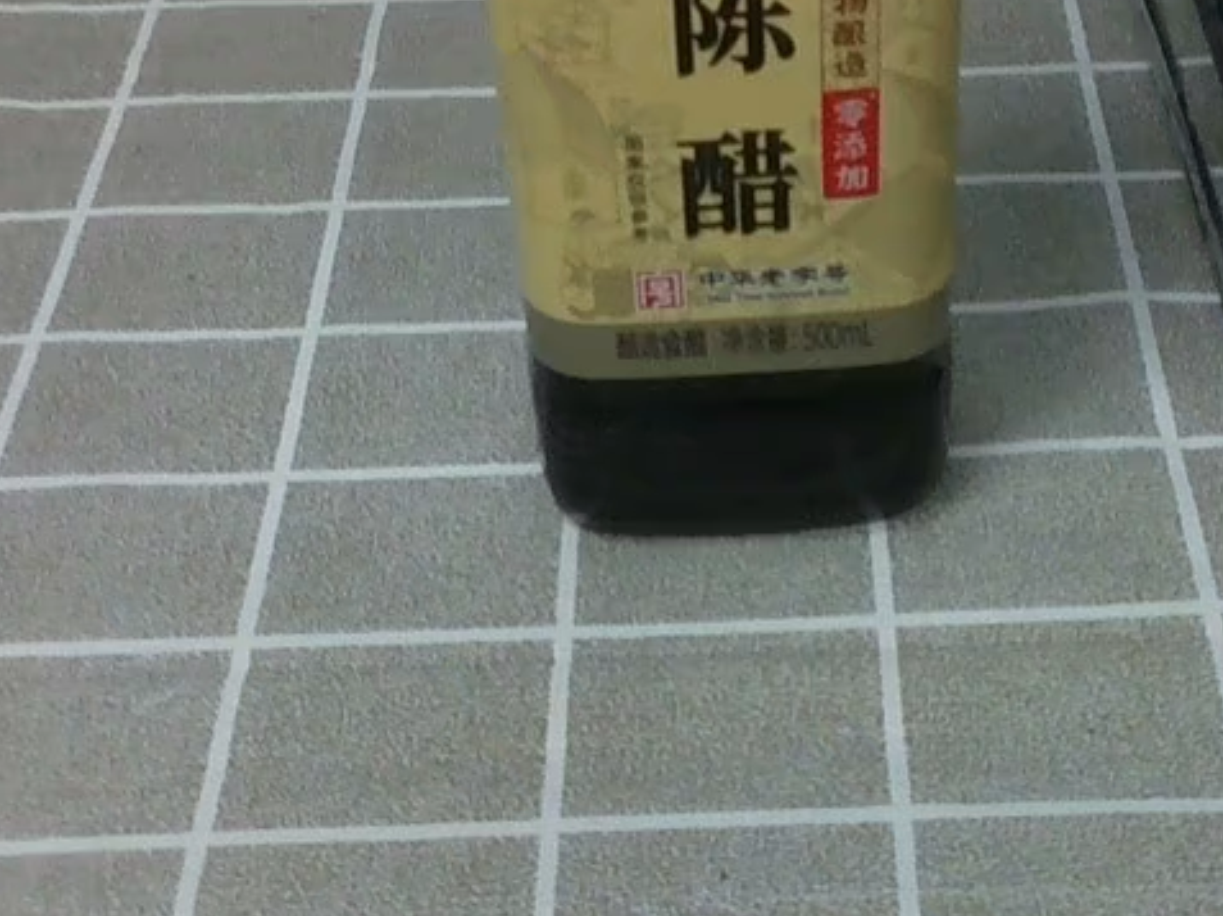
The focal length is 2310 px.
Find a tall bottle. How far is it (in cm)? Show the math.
Position in the image: (721, 85)
Opposite edges: (501, 93), (955, 93)
Apparent size = 955 − 501 = 454 px
True size ≈ 6.1 cm
Depth = focal length × true size / apparent size = 2310 × 6.1 / 454 = 31.0 cm
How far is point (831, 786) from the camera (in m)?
0.323
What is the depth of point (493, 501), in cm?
37.2
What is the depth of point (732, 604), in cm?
35.2
